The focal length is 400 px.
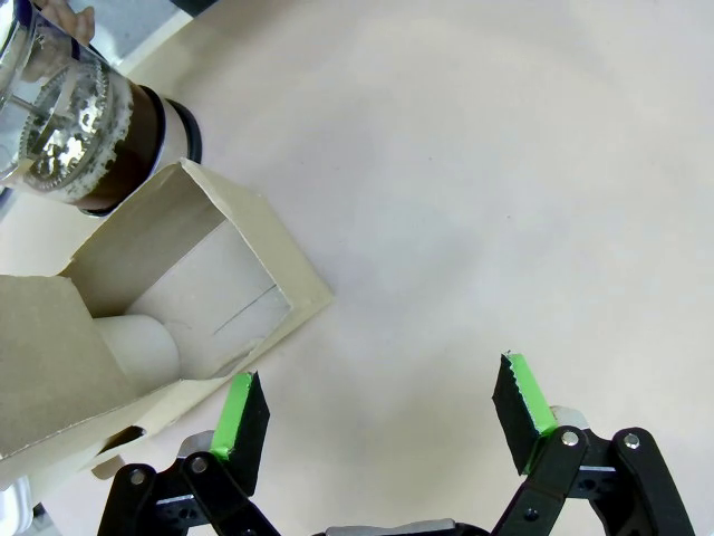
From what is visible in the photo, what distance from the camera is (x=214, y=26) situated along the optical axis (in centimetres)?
27.1

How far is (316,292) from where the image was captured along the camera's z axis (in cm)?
21.8

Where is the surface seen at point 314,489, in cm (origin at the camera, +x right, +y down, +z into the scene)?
(-2.9, 14.5, 24.6)

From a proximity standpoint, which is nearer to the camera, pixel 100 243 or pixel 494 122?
pixel 100 243

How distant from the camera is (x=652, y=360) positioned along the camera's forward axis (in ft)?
0.697

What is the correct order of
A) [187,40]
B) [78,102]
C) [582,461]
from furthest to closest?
[187,40] → [78,102] → [582,461]

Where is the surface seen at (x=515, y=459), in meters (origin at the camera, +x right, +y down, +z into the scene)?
(0.048, 0.055, 0.106)

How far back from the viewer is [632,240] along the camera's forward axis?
0.218 meters

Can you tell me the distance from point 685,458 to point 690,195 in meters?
0.190

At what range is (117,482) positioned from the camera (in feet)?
0.264

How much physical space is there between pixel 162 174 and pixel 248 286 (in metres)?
0.104

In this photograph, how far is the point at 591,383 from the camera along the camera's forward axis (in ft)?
0.720

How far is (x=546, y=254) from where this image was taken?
0.748ft

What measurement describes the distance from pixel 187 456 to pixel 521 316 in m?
0.200

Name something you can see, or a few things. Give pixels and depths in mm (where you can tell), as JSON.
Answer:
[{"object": "brown cardboard carrier", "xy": [229, 240]}, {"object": "drink", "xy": [136, 133], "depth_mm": 208}, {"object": "white cylinder", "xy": [143, 348], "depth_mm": 225}, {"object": "clear glass press pitcher", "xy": [68, 126]}]

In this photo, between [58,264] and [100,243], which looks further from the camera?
[58,264]

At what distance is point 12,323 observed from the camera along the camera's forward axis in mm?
117

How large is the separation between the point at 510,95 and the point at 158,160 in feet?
0.761
